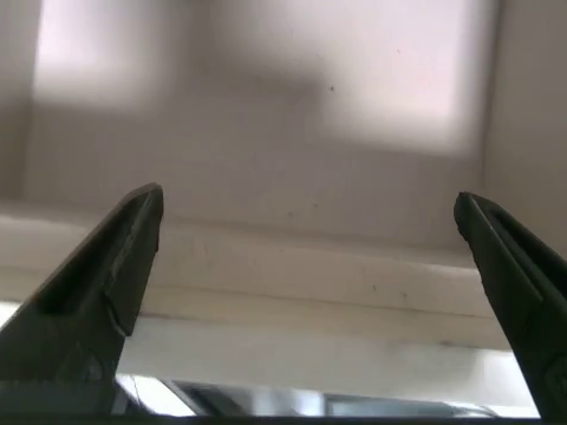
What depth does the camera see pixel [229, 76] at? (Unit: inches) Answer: 11.4
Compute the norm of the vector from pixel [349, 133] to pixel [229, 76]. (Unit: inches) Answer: 3.9
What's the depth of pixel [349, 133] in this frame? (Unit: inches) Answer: 11.6
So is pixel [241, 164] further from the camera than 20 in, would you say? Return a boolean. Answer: False
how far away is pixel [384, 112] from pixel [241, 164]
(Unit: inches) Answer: 4.6
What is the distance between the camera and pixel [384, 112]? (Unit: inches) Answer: 11.6
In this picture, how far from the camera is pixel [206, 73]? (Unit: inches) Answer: 11.3
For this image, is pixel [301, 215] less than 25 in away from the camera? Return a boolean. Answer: True
